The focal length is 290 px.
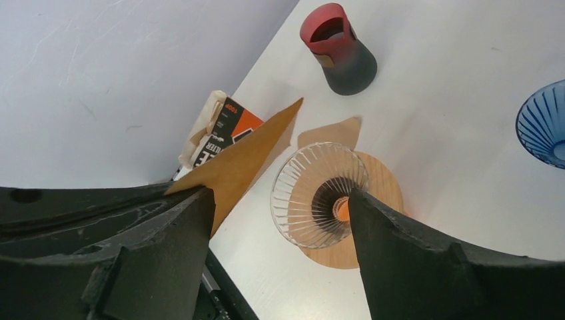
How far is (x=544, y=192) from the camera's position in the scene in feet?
1.03

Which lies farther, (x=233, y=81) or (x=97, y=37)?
(x=233, y=81)

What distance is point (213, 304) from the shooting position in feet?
1.60

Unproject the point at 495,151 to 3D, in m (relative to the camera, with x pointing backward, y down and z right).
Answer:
(-0.354, -0.011, 0.262)

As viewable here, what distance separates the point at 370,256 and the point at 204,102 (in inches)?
27.58

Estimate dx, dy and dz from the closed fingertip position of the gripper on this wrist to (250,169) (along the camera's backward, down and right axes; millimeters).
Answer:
(-5, -12, -17)

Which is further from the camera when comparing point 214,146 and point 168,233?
point 214,146

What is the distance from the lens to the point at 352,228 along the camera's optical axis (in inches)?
5.47

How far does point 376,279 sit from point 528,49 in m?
0.44

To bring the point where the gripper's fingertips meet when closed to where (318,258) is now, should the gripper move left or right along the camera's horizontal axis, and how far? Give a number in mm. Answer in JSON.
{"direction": "right", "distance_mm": 34}

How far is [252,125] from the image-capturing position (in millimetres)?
521

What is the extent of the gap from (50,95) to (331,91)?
533 mm

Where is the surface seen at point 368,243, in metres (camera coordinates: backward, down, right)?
(-0.114, 0.033, 0.033)

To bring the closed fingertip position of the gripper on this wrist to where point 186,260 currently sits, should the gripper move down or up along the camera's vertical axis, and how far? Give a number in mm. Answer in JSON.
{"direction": "down", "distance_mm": 19}

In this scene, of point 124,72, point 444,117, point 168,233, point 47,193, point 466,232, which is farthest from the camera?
point 124,72

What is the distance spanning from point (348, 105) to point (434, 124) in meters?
0.14

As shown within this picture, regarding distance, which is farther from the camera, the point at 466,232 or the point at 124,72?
the point at 124,72

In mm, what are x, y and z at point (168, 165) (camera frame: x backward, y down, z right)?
(-767, 15, -310)

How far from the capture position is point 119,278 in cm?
6.2

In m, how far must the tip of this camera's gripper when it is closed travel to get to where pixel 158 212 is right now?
0.06

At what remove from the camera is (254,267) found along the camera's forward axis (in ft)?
1.58

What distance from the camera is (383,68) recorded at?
1.604 feet

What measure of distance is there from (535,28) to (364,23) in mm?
264

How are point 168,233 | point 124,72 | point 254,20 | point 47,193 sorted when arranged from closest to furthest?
point 168,233 < point 47,193 < point 124,72 < point 254,20

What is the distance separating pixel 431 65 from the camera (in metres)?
0.44

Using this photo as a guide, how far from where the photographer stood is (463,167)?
367 millimetres

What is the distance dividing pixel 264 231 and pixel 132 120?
412mm
